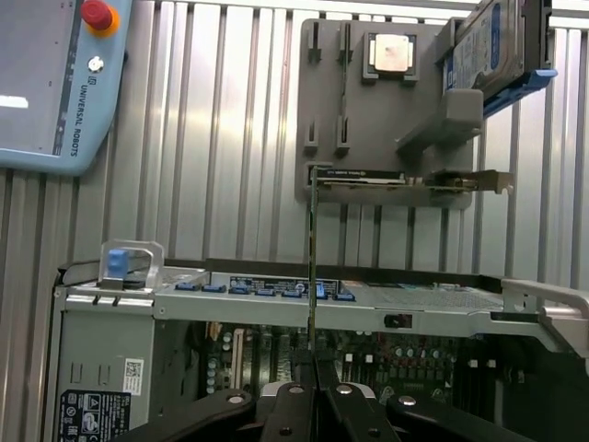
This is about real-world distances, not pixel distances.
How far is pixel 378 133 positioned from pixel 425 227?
12.3cm

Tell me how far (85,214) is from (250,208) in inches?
7.65

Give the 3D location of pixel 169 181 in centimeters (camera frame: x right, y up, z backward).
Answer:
(-14.5, 5.1, -42.4)

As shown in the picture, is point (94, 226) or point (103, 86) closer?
point (103, 86)

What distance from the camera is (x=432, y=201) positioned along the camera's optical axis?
16.58 inches

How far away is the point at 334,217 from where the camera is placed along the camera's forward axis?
424 mm

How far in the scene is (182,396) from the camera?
1.115ft

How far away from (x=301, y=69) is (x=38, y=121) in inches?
11.85

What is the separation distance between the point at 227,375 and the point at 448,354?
0.808 feet

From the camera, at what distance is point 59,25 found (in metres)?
0.399

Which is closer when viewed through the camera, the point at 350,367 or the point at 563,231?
the point at 350,367

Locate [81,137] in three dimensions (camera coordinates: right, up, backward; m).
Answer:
(-0.233, 0.096, -0.393)

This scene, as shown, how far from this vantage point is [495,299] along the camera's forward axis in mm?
329

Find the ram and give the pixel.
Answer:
(312, 257)

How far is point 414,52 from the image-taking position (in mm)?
416

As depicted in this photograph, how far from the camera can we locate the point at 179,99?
42.7cm

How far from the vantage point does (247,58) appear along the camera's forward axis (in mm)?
430

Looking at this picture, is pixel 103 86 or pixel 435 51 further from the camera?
pixel 435 51
